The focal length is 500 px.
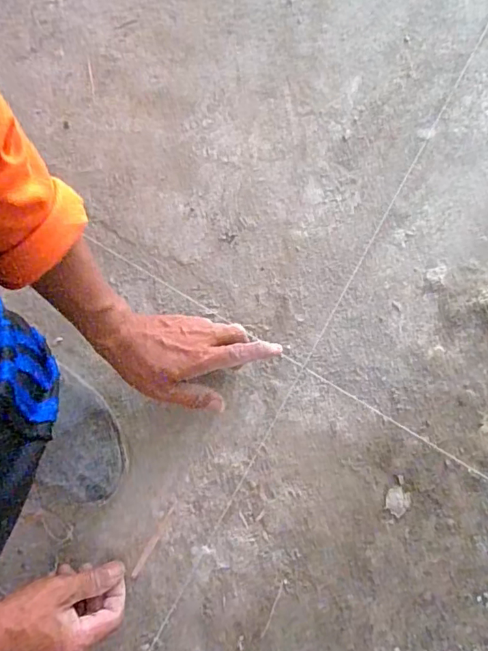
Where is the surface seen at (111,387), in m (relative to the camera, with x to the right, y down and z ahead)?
(-0.149, 0.070, 0.574)

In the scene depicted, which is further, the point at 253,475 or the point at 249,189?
the point at 249,189

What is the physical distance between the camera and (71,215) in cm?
40.6

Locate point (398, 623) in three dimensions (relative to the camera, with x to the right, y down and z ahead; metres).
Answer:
(0.163, 0.313, 0.521)

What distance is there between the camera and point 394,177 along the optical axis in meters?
0.62

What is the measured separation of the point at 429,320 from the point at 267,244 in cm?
21.4

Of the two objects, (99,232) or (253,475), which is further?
(99,232)

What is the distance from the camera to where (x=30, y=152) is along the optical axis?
36.8 cm

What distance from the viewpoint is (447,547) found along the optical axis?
53.4cm

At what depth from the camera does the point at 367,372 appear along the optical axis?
0.57 m

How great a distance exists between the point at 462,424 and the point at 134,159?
0.51 m

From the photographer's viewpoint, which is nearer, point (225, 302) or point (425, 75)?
point (225, 302)

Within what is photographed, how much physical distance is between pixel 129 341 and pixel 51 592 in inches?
9.41

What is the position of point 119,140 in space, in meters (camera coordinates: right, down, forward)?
(-0.156, -0.233, 0.632)

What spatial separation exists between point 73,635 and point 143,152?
0.53 metres

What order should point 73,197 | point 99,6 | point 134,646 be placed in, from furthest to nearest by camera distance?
point 99,6
point 134,646
point 73,197

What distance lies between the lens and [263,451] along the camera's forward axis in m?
0.56

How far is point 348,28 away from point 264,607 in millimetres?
721

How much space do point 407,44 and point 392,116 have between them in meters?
0.12

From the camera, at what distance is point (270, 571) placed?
0.53 metres

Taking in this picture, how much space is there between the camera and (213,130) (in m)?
0.63

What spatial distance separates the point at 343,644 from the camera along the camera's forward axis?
51.6 cm

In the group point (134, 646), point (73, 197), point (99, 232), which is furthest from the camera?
point (99, 232)
